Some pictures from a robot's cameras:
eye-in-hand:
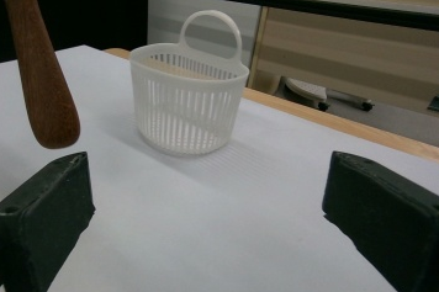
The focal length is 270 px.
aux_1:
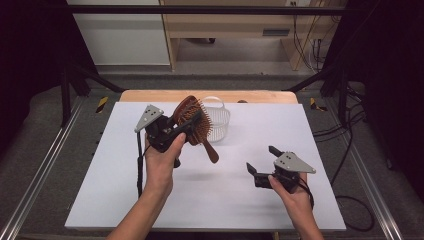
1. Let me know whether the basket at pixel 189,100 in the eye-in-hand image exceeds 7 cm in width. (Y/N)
Y
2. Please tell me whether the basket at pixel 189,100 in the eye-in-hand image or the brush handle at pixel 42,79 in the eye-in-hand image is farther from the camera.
the basket
